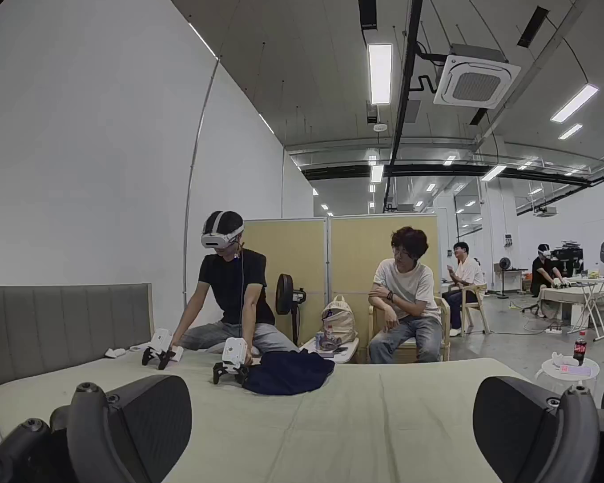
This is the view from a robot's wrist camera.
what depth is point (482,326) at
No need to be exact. The camera is 114 inches from point (482,326).
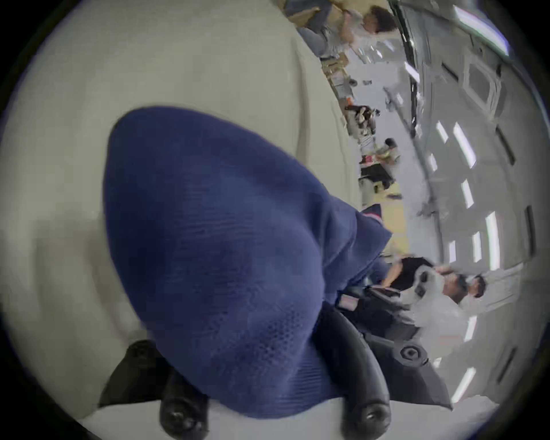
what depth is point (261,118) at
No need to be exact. The camera is 5 inches from point (261,118).
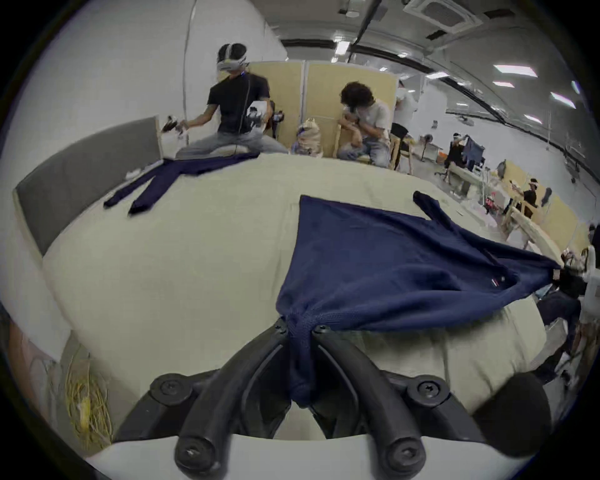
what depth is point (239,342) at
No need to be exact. The camera is 7 inches from point (239,342).
